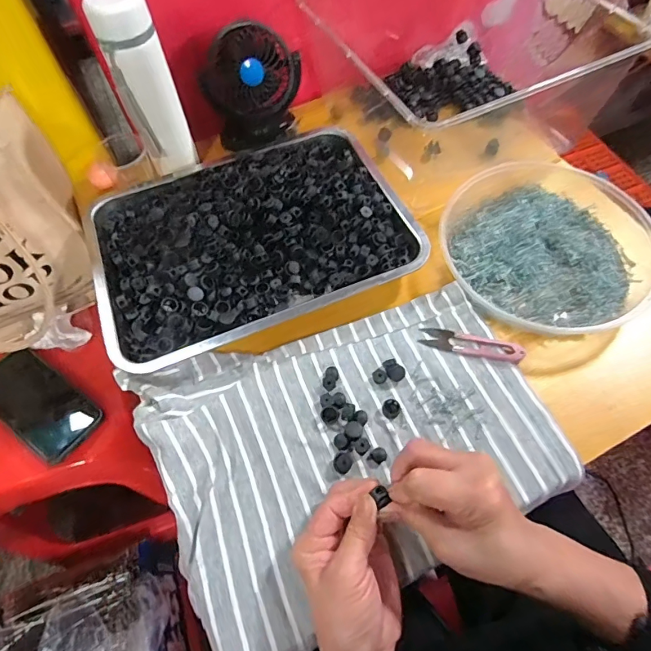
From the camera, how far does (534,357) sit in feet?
1.493

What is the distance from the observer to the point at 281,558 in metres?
0.374

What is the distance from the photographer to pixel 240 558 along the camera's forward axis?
1.231 ft

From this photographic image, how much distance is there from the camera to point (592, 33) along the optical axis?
2.623ft

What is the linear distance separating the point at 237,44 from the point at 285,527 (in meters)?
0.538

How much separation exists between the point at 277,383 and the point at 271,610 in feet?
0.633

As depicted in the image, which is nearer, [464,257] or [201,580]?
[201,580]

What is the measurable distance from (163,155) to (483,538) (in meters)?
0.535

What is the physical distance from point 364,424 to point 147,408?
211 millimetres

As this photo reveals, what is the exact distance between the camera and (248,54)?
544 mm

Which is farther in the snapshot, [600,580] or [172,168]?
[172,168]

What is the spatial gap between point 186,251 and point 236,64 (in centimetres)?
25.6

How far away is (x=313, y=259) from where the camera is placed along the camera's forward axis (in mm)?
499

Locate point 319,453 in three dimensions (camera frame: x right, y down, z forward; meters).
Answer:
(-0.005, 0.118, 0.414)

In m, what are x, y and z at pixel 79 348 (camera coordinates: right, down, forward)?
(-0.310, 0.029, 0.562)

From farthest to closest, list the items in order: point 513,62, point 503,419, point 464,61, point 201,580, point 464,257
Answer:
point 513,62, point 464,61, point 464,257, point 503,419, point 201,580

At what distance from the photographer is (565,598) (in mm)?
297

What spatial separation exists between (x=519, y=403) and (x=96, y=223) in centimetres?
51.7

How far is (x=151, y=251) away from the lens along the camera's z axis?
19.49 inches

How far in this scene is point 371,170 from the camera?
1.780 feet

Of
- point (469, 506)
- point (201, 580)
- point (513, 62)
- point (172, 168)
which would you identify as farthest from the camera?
point (513, 62)

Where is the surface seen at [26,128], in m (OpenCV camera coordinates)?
(-0.334, -0.220, 0.499)

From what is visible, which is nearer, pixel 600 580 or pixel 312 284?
pixel 600 580
